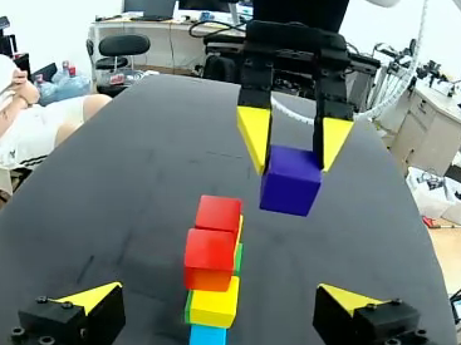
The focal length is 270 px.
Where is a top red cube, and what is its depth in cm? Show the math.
Position in the image: (219, 213)
Edge pixels: (197, 208), (239, 220)
Size in the image = sqrt((239 - 197)^2 + (220 - 208)^2) = 44 px
Actual size ≈ 3.0 cm
Depth = focal length * actual size / size in the image = 270 * 3.0 / 44 = 18.4 cm
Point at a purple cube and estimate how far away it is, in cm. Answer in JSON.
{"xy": [290, 180], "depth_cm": 14.2}
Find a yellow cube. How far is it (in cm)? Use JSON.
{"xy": [210, 307], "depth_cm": 16.3}
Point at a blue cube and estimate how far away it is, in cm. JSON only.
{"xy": [207, 341], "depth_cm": 19.6}
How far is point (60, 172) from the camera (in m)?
0.371
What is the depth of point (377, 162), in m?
0.503
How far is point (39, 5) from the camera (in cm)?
145.6
